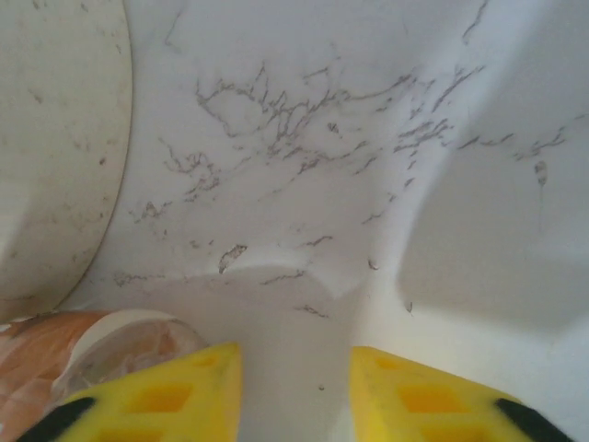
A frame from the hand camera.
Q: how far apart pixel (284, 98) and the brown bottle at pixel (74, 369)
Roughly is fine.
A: 10 cm.
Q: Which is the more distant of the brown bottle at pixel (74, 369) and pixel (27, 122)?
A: Pixel (27, 122).
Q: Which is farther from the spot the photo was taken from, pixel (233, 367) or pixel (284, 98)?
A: Pixel (284, 98).
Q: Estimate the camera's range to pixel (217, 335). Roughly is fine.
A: 13 cm.
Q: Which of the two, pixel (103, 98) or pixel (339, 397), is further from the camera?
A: Pixel (103, 98).
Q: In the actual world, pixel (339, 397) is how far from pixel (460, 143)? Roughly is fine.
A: 8 cm.
